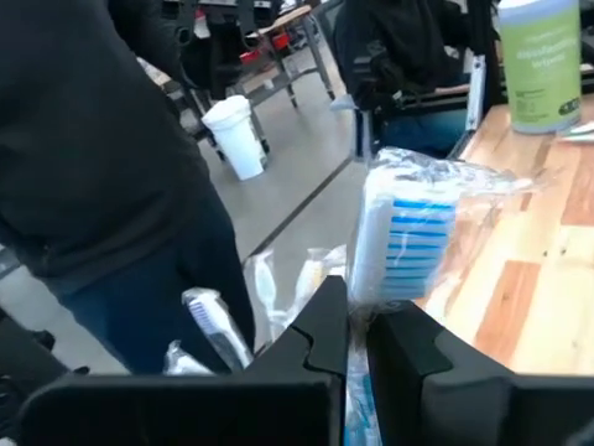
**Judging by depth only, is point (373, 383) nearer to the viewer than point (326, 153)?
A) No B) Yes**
B

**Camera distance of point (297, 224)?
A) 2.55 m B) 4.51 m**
A

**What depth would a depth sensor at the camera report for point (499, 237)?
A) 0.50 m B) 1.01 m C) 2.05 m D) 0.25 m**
A

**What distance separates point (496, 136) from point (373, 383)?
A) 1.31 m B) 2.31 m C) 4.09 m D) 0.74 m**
D

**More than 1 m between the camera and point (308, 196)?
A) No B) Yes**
B

